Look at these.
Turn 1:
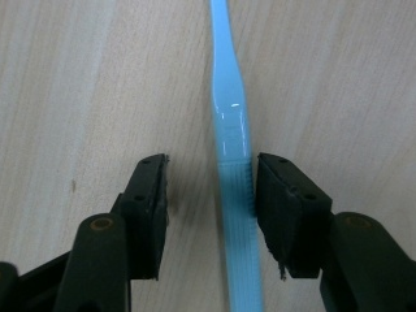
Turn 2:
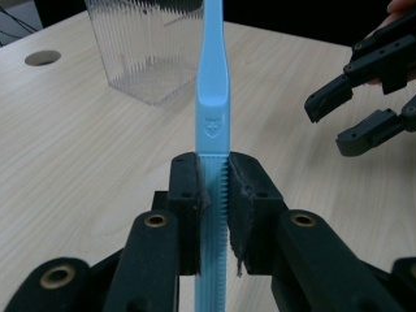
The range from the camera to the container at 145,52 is 26 cm.
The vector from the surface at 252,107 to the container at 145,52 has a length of 13 cm.
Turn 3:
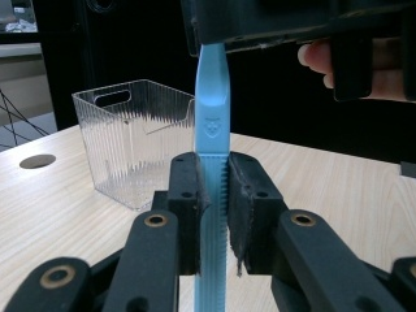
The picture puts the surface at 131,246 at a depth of 6 cm.
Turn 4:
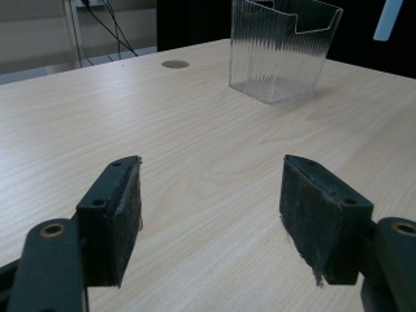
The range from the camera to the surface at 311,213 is 8 cm.
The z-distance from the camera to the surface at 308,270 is 17 cm.
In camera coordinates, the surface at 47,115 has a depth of 30 cm.
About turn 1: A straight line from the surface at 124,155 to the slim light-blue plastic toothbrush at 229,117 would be 4 cm long.
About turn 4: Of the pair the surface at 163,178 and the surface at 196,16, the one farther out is the surface at 196,16.
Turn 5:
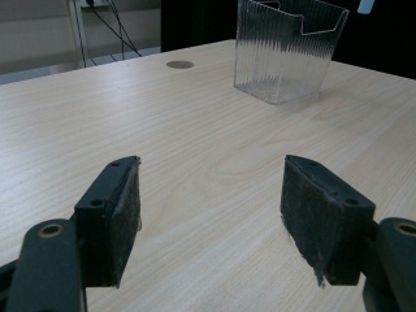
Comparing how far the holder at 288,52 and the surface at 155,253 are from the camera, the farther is the holder at 288,52.
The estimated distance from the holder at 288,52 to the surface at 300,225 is 28 cm.
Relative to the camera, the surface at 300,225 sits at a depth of 9 cm.
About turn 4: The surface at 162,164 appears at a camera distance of 24 cm.
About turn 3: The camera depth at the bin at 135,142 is 26 cm.
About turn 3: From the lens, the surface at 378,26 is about 14 cm away.
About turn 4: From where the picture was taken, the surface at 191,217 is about 19 cm away.
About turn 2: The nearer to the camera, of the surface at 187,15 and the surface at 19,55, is the surface at 187,15.
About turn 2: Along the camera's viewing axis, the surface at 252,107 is 32 cm out.
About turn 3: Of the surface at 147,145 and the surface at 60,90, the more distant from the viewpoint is the surface at 60,90.
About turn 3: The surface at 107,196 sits 32 cm from the camera.
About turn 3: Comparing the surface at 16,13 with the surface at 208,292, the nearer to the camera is the surface at 208,292.
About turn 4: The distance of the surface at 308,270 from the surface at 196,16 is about 139 cm.
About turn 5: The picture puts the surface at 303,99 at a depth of 39 cm.
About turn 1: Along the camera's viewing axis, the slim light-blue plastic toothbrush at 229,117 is 10 cm out.
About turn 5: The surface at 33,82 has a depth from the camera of 38 cm.
